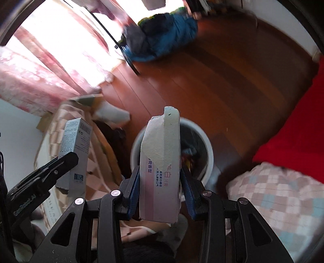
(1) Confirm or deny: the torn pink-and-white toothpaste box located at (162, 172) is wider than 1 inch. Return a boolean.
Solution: true
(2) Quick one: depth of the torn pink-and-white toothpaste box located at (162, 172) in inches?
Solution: Around 4 inches.
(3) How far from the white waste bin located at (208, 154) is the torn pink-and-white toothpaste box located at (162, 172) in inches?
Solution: Close to 10 inches.
